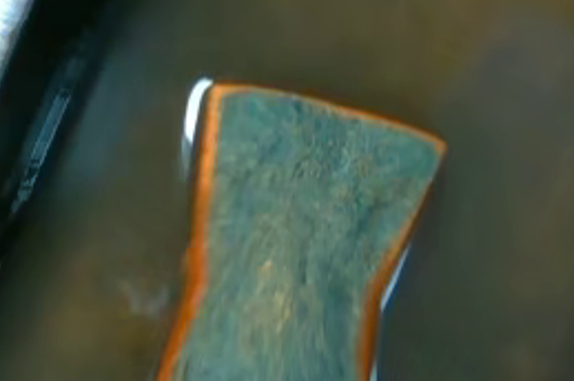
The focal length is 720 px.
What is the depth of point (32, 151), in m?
0.17
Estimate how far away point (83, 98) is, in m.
0.18
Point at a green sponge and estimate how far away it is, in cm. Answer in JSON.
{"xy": [313, 173], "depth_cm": 15.3}
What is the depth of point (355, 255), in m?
0.16
